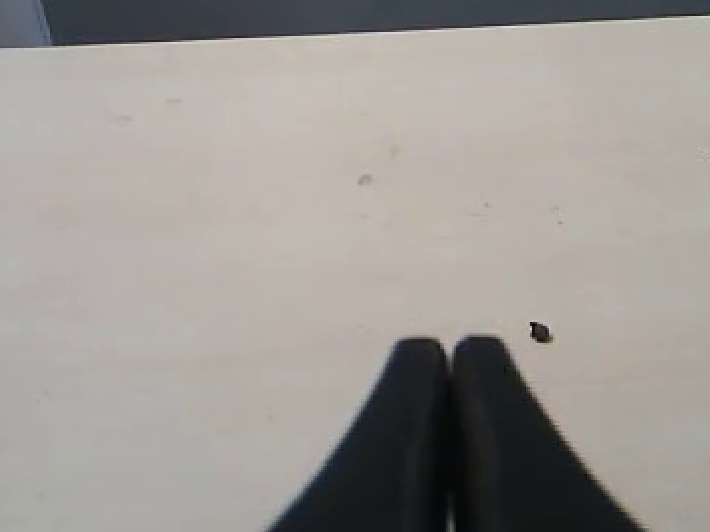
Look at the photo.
How far does the single crumb near x=541, y=333 lie from the point of view of this shot? 425 mm
What distance separates the surface at x=545, y=226 from the camera? 488 mm
which is nearer, the surface at x=11, y=220 or the surface at x=241, y=369 the surface at x=241, y=369
Of the two, the surface at x=382, y=57 and the surface at x=190, y=530, which one is farther back? the surface at x=382, y=57
